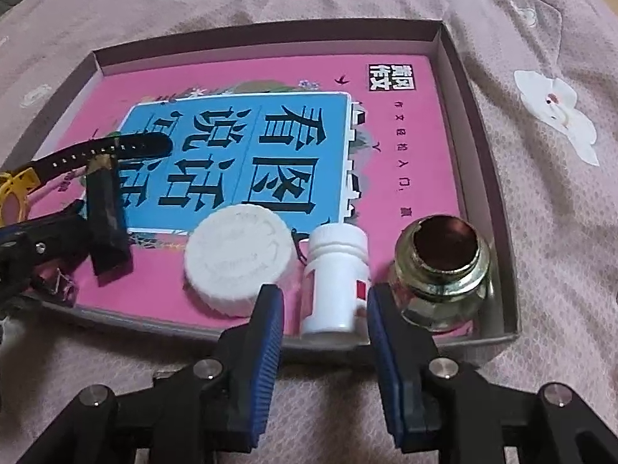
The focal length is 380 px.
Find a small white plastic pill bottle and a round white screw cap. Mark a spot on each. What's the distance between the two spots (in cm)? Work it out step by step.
Small white plastic pill bottle: pixel (336, 279), depth ~ 13.7 cm
Round white screw cap: pixel (239, 261), depth ~ 15.5 cm
Gap in the image plane ~ 4.0 cm
Depth gap = 15.5 - 13.7 = 1.8 cm
Straight-line distance = sqrt(gap in the image plane**2 + depth gap**2) = sqrt(4.0**2 + 1.8**2) = 4.4 cm
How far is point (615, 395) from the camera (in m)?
0.126
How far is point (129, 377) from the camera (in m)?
0.145
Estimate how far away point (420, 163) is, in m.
0.204
